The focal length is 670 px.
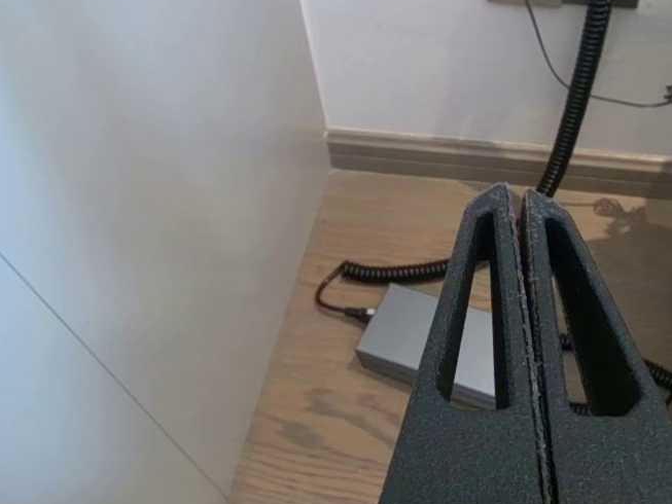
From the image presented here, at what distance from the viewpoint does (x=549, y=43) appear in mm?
910

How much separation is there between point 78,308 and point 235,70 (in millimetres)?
335

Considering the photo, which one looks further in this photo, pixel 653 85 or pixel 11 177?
pixel 653 85

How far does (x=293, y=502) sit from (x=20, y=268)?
1.614ft

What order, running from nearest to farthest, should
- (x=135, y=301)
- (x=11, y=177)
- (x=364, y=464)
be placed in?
(x=11, y=177) → (x=135, y=301) → (x=364, y=464)

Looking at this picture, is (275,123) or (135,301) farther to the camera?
(275,123)

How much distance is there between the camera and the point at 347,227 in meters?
1.120

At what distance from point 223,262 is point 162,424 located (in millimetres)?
187

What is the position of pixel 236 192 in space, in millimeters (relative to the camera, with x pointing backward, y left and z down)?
(-812, 111, -71)

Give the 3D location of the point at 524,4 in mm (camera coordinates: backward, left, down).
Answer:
(-871, -255, -338)

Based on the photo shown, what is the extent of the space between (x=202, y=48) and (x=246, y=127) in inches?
5.45

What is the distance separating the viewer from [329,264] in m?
1.077

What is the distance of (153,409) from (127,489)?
0.071 m

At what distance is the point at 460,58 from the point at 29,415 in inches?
28.46

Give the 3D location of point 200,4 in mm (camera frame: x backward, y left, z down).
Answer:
(-679, 128, -242)

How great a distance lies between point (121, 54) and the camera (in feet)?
1.867

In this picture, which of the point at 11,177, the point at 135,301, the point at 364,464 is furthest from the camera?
the point at 364,464

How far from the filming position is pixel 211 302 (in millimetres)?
776

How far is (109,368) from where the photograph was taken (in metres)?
0.605

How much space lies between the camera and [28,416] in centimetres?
51.6

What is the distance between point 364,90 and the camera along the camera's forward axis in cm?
106.2

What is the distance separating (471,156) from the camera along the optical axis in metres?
1.112
